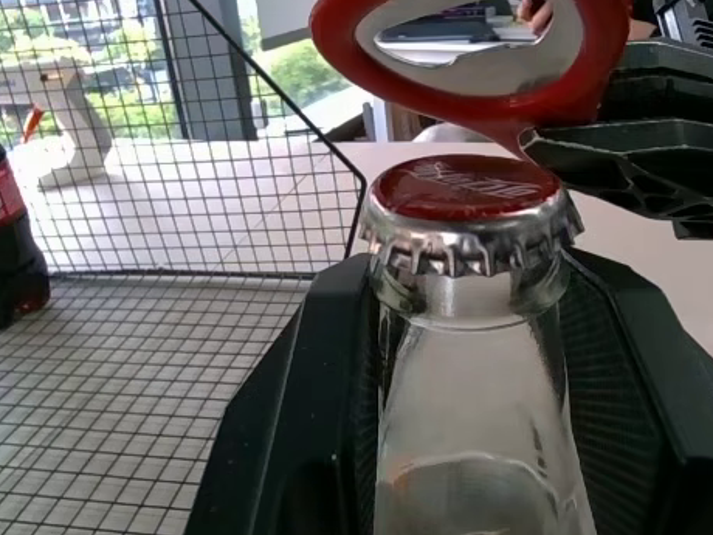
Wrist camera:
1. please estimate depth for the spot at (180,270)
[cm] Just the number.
40.6
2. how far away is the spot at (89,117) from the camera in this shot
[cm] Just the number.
57.1
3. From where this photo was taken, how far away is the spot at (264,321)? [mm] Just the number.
350
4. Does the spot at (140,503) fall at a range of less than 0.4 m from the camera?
Yes.
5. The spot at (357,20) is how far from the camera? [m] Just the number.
0.082
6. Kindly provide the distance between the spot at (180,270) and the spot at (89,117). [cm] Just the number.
25.2
